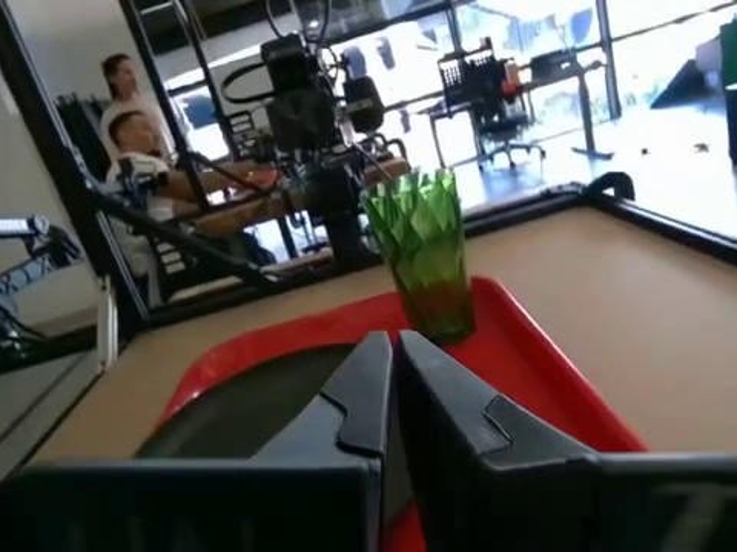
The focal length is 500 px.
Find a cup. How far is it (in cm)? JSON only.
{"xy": [412, 206], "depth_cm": 45.4}
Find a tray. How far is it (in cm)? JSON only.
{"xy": [512, 354], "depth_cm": 44.1}
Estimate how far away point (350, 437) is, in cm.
6.3
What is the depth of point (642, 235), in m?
0.62
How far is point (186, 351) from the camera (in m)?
0.72
